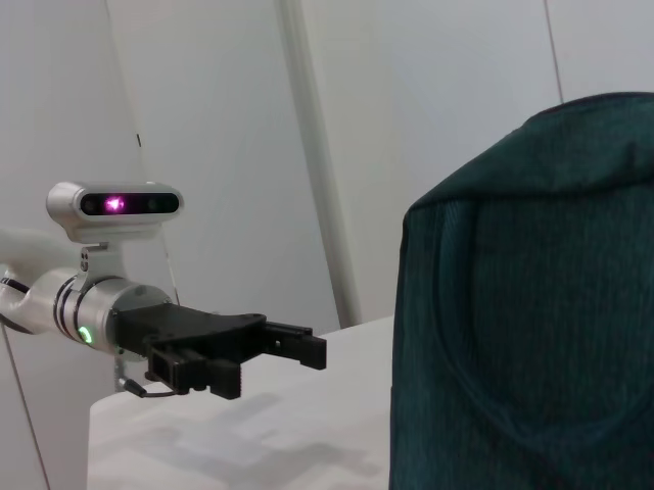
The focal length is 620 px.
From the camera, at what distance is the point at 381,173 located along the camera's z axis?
1.09 m

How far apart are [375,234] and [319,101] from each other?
300 mm

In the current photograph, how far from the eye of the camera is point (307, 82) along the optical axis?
1.29 m

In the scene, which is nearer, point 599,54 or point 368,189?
point 599,54

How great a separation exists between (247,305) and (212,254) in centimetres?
14.1

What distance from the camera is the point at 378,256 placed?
1.19 meters

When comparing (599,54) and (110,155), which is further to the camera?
(110,155)

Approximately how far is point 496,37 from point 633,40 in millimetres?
190

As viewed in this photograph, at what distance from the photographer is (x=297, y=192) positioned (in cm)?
135.1

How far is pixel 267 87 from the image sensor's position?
130.7cm

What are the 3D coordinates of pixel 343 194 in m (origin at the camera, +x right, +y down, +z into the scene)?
(0.020, -0.108, 1.263)

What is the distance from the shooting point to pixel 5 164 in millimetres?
1300

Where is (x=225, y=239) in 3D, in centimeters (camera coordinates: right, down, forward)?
(-24.0, -1.7, 136.6)

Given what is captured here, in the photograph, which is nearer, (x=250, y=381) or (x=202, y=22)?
(x=250, y=381)

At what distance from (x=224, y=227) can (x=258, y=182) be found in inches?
4.91

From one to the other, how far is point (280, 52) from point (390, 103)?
39.8 cm

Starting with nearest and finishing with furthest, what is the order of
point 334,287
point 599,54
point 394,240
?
point 599,54 < point 394,240 < point 334,287

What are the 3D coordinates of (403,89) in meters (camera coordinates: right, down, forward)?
(0.107, -0.244, 0.958)

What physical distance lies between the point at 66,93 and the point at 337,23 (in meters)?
0.59

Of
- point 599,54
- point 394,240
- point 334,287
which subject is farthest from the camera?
point 334,287

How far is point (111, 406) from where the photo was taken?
2.216ft

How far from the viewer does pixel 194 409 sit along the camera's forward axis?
2.042 feet

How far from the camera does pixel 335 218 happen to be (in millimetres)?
1332
